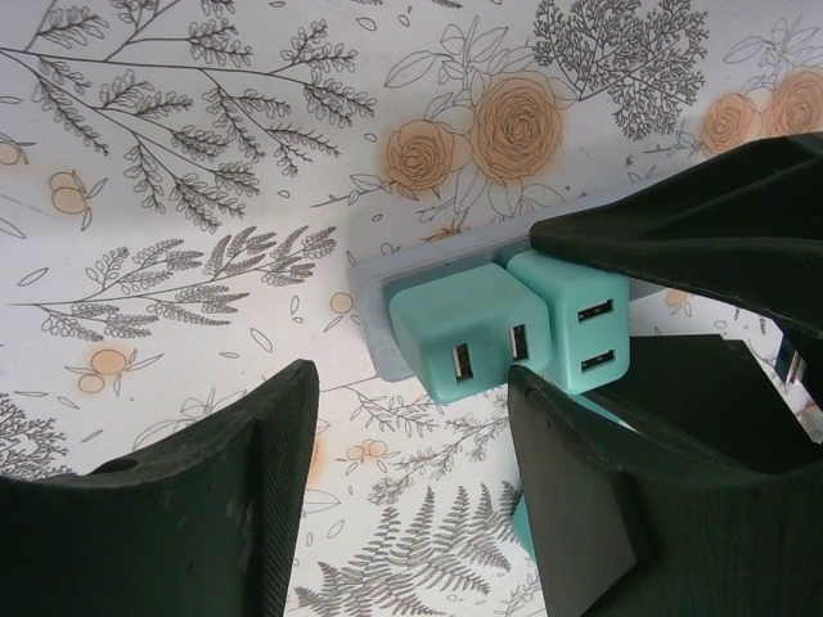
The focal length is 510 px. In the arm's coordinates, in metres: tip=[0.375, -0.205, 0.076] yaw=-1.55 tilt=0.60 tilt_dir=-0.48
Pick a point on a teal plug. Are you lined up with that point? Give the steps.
Teal plug: pixel (467, 324)
Where the gripper would land if it went straight down: (405, 365)
Gap right in the image ≈ 0.015 m
Gap up in the image ≈ 0.015 m
Image right, in the arm's axes = (cos(yaw), sin(yaw)) = (cos(-1.55), sin(-1.55)) = (0.021, -1.000)
Image up, in the arm's axes = (-sin(yaw), cos(yaw)) = (1.000, 0.021)
Move = gap right × image right + gap up × image up = 0.015 × (0.021, -1.000) + 0.015 × (1.000, 0.021) = (0.015, -0.015) m
New position = tip + move = (0.375, -0.205) + (0.015, -0.015) = (0.390, -0.220) m
Length of the move = √(0.015² + (-0.015)²) = 0.021 m
Lined up (within 0.02 m)? 0.021 ≥ 0.02, so no
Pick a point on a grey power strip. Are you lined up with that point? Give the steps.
Grey power strip: pixel (376, 279)
Where the gripper would land if it went straight down: (405, 365)
Gap right in the image ≈ 0.001 m
Gap up in the image ≈ 0.015 m
Image right, in the arm's axes = (cos(yaw), sin(yaw)) = (cos(-1.55), sin(-1.55)) = (0.021, -1.000)
Image up, in the arm's axes = (-sin(yaw), cos(yaw)) = (1.000, 0.021)
Move = gap right × image right + gap up × image up = 0.001 × (0.021, -1.000) + 0.015 × (1.000, 0.021) = (0.015, -0.001) m
New position = tip + move = (0.375, -0.205) + (0.015, -0.001) = (0.390, -0.206) m
Length of the move = √(0.015² + (-0.001)²) = 0.015 m
Lined up (within 0.02 m)? 0.015 < 0.02, so yes
